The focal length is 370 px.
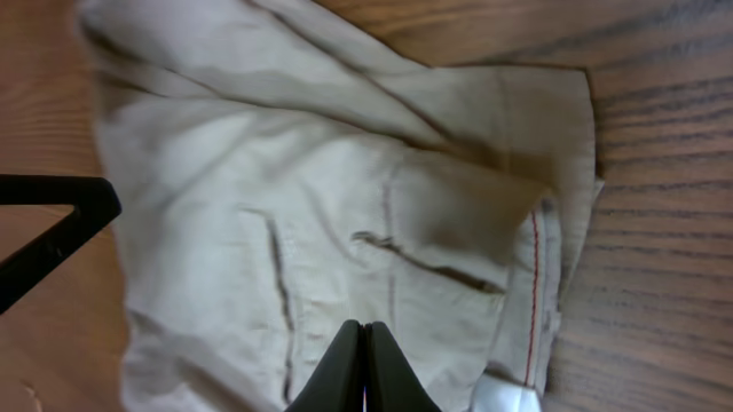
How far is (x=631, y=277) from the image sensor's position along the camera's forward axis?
13.1 centimetres

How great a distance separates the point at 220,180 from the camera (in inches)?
8.13

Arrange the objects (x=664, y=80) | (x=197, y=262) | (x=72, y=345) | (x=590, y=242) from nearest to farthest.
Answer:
(x=664, y=80) → (x=590, y=242) → (x=197, y=262) → (x=72, y=345)

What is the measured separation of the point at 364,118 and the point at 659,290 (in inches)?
5.07

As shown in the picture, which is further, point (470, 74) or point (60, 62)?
point (60, 62)

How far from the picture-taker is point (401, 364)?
0.069m

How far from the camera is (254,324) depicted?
228 mm

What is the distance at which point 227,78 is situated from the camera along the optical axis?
196 millimetres

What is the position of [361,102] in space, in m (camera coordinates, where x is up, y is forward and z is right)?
(0.045, 0.163, -0.001)

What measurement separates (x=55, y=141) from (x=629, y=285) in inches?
16.75

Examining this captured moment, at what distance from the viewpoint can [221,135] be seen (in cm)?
19.9

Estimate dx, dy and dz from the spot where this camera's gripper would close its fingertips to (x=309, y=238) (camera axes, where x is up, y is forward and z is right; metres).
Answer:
(0.017, 0.097, -0.027)

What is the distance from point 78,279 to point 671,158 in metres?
0.497

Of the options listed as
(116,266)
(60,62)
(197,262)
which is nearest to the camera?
(197,262)

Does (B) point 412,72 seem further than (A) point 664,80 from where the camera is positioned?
Yes

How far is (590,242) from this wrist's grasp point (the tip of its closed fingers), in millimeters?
95

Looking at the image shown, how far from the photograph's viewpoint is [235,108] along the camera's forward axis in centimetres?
19.3

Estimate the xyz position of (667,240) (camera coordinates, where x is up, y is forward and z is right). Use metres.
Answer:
(-0.012, 0.123, 0.102)

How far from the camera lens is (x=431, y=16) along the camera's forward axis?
5.51 inches

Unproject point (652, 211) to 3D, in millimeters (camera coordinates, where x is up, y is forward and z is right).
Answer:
(-2, 123, 96)

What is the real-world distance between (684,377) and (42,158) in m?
0.485

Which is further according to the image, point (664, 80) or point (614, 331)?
point (614, 331)

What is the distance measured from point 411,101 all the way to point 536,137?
0.168 ft

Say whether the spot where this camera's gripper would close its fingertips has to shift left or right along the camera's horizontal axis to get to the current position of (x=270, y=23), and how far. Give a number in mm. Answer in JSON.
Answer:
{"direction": "left", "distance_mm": 42}

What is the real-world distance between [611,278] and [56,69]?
1.282 ft

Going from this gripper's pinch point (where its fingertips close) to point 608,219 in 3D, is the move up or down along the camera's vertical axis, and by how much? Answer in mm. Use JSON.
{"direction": "up", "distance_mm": 30}

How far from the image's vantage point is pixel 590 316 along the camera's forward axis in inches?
5.58
